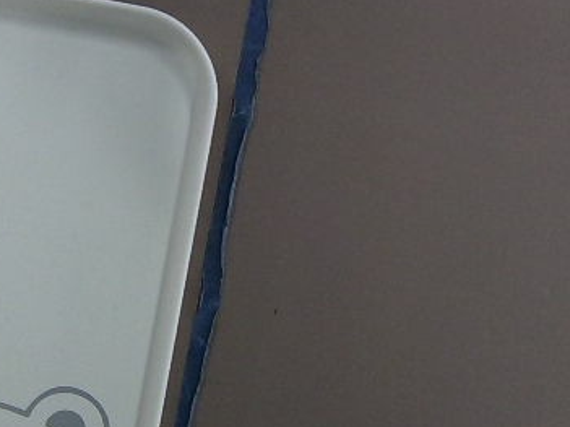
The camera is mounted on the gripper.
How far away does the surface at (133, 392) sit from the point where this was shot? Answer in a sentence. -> The camera is separated from the surface at (133, 392) by 31 cm.
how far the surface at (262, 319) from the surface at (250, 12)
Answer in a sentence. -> Measured point to point, the surface at (262, 319) and the surface at (250, 12) are 13 cm apart.
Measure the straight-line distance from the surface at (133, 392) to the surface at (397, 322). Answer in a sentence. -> The distance separating the surface at (133, 392) and the surface at (397, 322) is roughly 11 cm.
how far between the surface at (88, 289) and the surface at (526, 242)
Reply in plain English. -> Straight-line distance, the surface at (88, 289) to the surface at (526, 242): 18 cm.
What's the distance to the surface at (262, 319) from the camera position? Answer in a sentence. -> In this image, the depth of the surface at (262, 319) is roughly 31 cm.
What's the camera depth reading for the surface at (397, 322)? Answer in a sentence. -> The surface at (397, 322) lies at roughly 32 cm from the camera.
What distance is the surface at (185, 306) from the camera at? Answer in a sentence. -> The surface at (185, 306) lies at roughly 31 cm from the camera.
